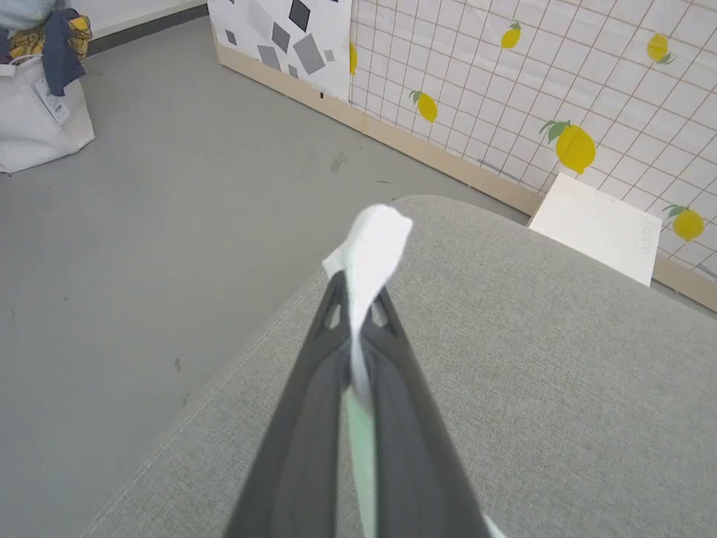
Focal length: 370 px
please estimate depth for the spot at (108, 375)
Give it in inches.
25.5 in

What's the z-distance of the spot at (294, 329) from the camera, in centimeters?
31.1 cm

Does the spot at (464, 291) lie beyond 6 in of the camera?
yes

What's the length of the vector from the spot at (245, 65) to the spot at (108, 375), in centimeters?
104.1 cm

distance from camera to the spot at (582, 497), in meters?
0.235 m

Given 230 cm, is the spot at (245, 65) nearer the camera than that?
yes

